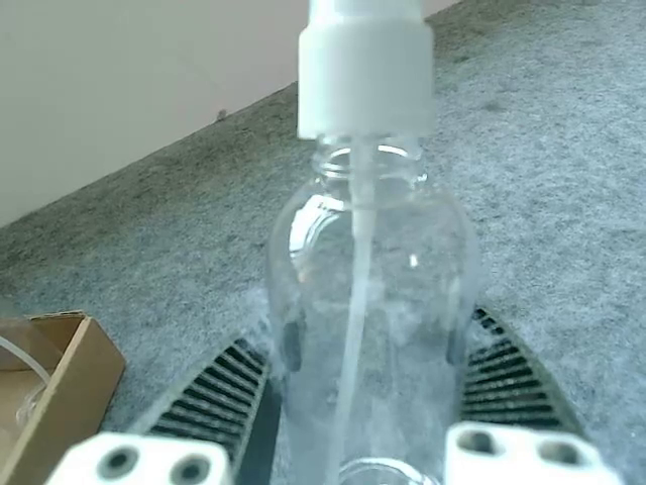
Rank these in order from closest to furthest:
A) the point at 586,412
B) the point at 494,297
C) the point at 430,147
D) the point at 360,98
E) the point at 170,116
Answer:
the point at 360,98 → the point at 586,412 → the point at 494,297 → the point at 430,147 → the point at 170,116

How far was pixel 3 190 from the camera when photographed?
1.284ft

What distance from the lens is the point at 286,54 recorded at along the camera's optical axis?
493mm

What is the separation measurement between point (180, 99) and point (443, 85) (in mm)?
254

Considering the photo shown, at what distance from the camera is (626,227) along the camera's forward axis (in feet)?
0.856

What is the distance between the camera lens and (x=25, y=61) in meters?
0.360

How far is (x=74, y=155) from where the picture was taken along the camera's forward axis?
1.352 ft

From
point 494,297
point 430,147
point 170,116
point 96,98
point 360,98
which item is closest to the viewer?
point 360,98

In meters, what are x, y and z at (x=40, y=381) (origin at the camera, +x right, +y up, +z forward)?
(-0.159, -0.079, 0.257)

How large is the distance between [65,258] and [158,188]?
9.3cm

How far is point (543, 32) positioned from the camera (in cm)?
47.7

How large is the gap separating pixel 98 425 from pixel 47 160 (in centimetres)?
27.1

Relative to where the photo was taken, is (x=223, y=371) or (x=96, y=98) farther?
(x=96, y=98)

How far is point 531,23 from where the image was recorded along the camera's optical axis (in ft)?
1.644

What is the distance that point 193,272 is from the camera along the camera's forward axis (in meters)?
0.307

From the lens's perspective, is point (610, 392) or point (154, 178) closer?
point (610, 392)

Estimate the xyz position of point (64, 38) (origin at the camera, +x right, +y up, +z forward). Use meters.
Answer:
(-0.209, 0.163, 0.369)

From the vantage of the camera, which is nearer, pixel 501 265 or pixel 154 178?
pixel 501 265

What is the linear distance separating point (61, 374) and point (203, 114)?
0.322m

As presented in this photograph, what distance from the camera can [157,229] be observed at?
1.157 feet

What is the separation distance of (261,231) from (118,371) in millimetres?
127

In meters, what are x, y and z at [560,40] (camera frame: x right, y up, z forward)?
(0.237, 0.199, 0.456)

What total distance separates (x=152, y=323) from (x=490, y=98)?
32.8 centimetres
